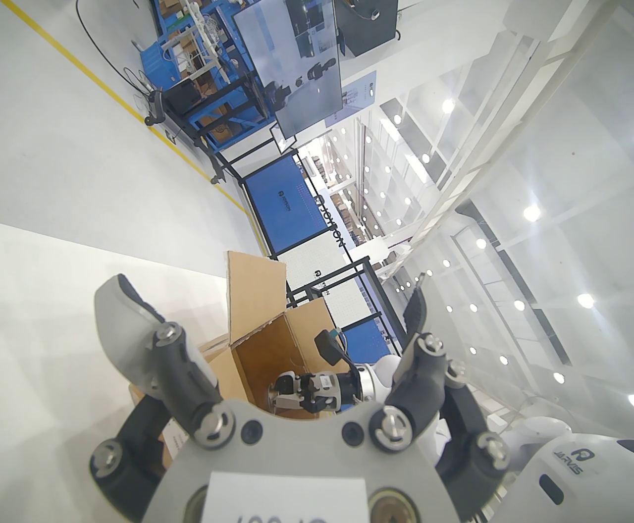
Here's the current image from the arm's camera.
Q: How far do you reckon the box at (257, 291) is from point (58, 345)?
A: From the box at (257, 291) to point (58, 345) it is 25 cm.
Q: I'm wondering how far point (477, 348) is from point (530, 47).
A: Point (530, 47) and point (477, 348) are 602 cm apart.
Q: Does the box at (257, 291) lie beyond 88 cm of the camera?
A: No
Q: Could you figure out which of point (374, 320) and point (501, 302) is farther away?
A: Of the two, point (374, 320) and point (501, 302), the farther is point (501, 302).
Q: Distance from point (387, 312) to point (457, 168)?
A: Point (457, 168) and point (387, 312) are 454 cm apart.
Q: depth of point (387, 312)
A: The depth of point (387, 312) is 118 cm.
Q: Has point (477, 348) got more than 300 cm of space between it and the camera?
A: Yes
